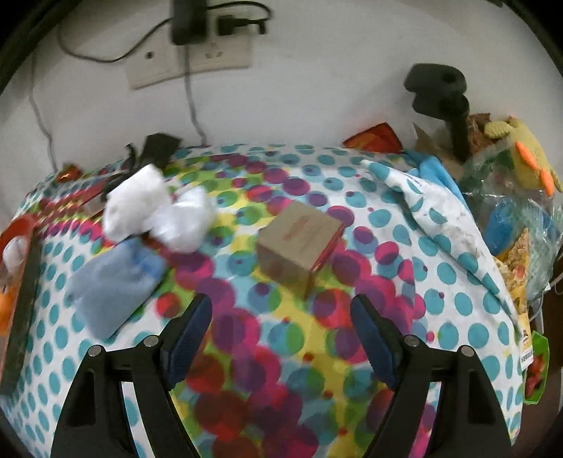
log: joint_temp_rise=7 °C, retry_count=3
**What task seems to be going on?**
Possibly picking up the small brown box

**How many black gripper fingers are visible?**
Two

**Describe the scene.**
A gripper reaches over a surface covered with a colourful polka-dot cloth, against a white wall with cables. A small brown box sits near the middle, with crumpled white items and a blue-grey cloth to its left. More clutter, including a clear plastic bag, is at the right.

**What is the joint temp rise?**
7 °C

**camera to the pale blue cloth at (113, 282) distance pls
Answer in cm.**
I'd say 12.6 centimeters.

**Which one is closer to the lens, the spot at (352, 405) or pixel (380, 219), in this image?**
The spot at (352, 405).

